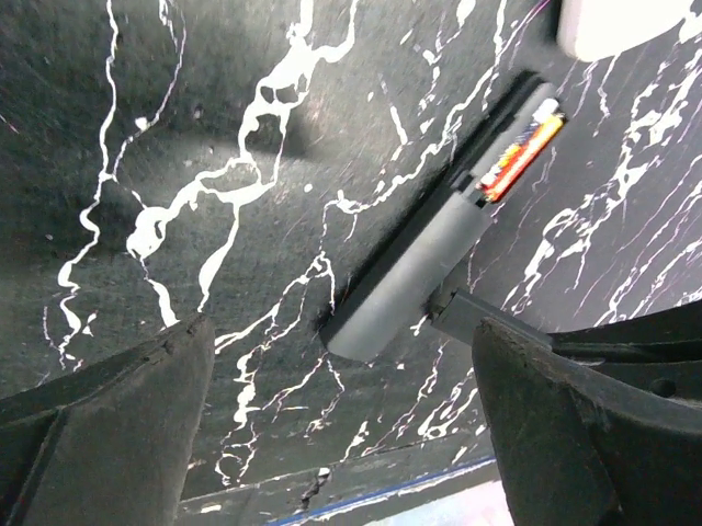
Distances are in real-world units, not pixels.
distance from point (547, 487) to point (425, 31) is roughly 14 cm
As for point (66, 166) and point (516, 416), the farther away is point (66, 166).
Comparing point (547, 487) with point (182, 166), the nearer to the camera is point (547, 487).
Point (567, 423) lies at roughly 9 cm from the camera.
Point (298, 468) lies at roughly 31 cm from the camera.
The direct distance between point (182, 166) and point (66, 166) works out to 3 cm.
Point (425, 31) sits 16 cm from the camera.
